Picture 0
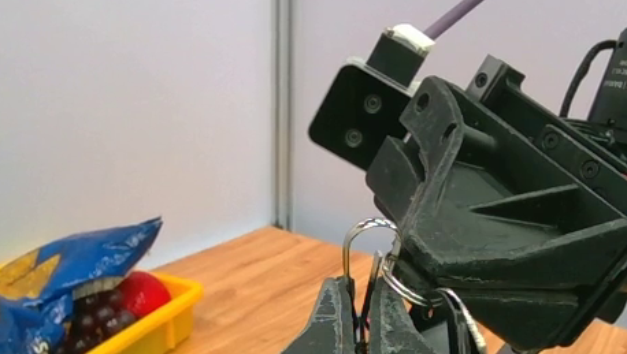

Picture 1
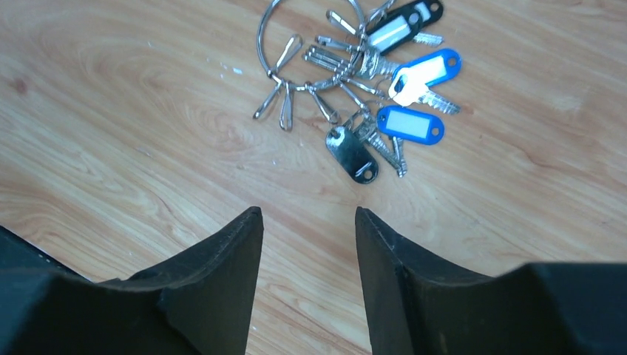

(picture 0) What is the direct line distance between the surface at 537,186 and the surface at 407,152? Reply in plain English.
They're about 56 mm apart.
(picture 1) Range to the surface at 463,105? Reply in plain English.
Somewhere near 230 mm.
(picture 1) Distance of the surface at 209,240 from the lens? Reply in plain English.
Looks like 103 mm.
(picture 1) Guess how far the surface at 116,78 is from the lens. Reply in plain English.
The depth is 264 mm.
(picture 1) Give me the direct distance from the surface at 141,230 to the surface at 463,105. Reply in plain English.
Straight line: 270 mm.
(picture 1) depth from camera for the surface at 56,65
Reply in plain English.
It's about 272 mm away.
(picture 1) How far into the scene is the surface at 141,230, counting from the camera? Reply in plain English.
259 mm, roughly.
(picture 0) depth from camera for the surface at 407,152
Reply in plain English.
That's 230 mm.
